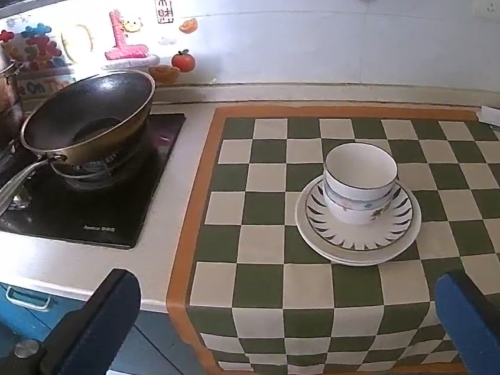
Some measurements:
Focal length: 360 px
Would shoving the white bowl at pixel (357, 170) leftward bring it closer to the middle of the picture?
=> yes
With x growing to the right, is centre_x minus the wok's x greater than zero?
=> yes
If this photo were rotated 90 degrees counterclockwise, would the leaf-patterned plate at pixel (373, 243) end up nearer the top or bottom?
=> top
